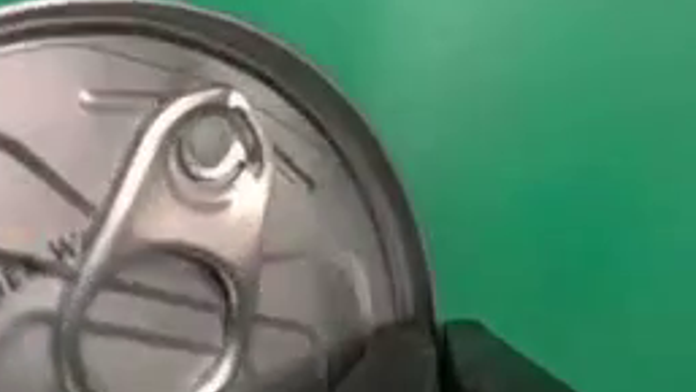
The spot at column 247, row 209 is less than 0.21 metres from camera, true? yep
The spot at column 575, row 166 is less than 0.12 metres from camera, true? nope
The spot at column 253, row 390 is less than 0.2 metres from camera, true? yep
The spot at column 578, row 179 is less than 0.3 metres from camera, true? yep
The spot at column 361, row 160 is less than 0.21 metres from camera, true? yep
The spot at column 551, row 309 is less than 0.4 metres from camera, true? yep
